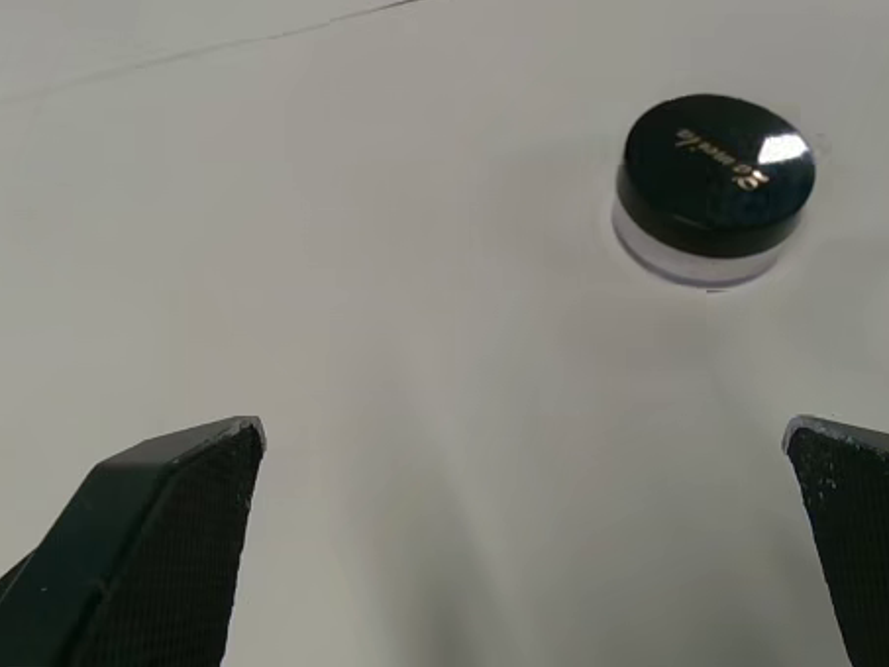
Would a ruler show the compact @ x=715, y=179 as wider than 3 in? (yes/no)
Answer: no
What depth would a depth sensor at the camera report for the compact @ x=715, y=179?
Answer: 8 in
